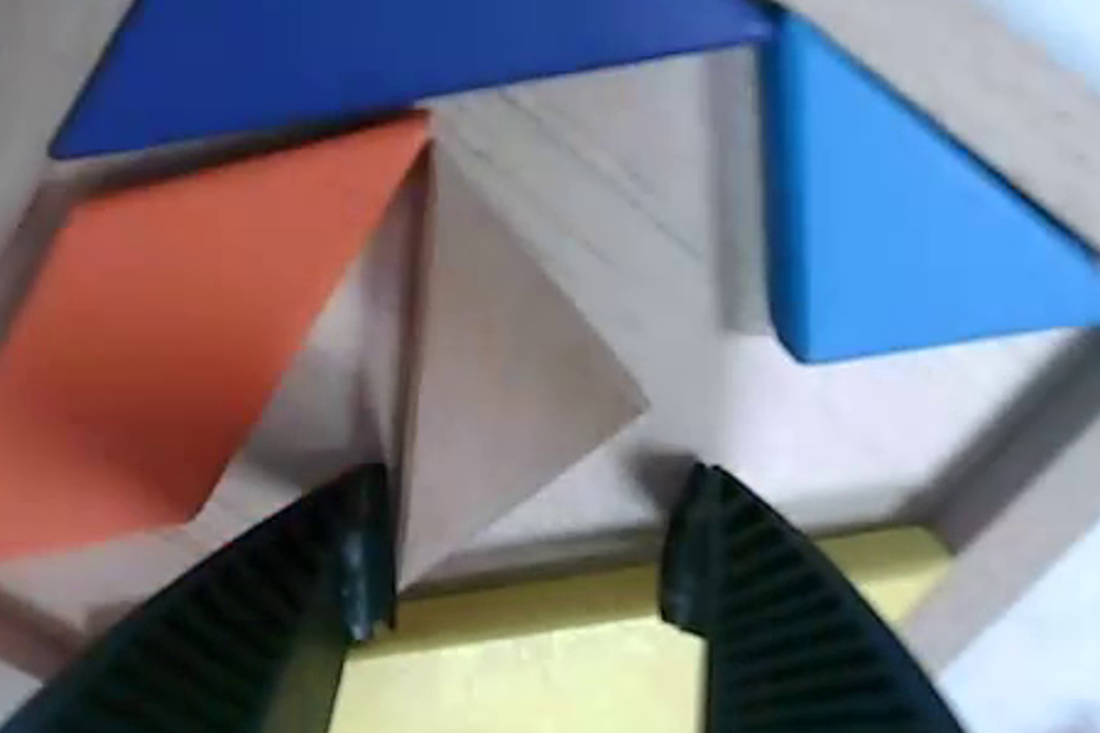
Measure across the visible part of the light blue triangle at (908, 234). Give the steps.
Physical span ≈ 2.5 cm
Edges: (806, 363), (970, 156)
Span in the image = √((970 − 806)² + (363 − 156)²) = 264 px
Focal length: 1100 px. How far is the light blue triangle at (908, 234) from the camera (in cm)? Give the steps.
Distance = focal length × physical span / span in the image = 1100 × 2.5 / 264 = 10.4 cm
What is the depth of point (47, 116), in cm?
10.6
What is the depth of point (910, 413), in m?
0.126
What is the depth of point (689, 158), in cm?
11.5
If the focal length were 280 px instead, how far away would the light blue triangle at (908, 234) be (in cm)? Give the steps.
Distance = focal length × physical span / span in the image = 280 × 2.5 / 264 = 2.7 cm
